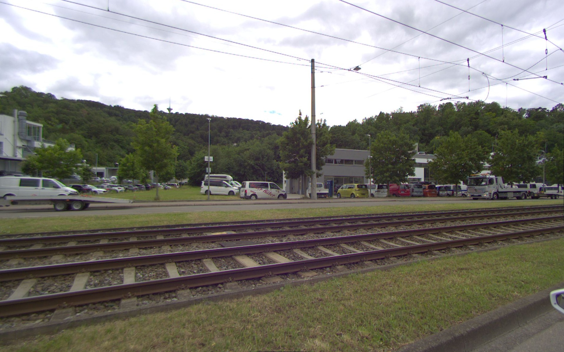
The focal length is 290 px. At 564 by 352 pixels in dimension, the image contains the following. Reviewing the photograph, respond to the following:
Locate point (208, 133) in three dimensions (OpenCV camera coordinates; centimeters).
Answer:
(-678, -384, 2586)

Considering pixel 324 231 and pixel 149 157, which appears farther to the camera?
pixel 149 157

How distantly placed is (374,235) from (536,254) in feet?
10.7

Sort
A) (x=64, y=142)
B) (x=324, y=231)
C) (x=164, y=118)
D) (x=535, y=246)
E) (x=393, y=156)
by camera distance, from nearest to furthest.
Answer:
1. (x=535, y=246)
2. (x=324, y=231)
3. (x=164, y=118)
4. (x=393, y=156)
5. (x=64, y=142)

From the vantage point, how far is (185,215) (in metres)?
10.2

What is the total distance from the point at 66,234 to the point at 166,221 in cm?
272

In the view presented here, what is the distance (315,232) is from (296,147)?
64.1 feet

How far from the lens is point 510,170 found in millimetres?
40347

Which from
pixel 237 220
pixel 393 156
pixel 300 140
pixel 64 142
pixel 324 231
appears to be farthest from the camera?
pixel 64 142

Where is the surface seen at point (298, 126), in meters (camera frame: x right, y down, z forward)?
(1.40, -4.68, 27.40)

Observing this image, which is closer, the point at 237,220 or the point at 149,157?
the point at 237,220

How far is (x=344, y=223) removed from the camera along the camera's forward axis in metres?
9.33

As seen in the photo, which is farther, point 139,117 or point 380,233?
point 139,117

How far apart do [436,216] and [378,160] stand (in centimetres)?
2201

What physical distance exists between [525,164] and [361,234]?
4544cm

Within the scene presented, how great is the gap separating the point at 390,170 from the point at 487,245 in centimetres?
2668

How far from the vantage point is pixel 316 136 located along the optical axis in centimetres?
2889

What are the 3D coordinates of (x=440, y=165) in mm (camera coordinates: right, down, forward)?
(21511, -1602, 39746)

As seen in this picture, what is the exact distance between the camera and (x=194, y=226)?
8.56m

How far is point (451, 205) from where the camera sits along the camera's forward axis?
53.7ft

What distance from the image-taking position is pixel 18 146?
2384 inches

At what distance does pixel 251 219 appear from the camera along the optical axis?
1021cm

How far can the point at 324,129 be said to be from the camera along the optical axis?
28853mm
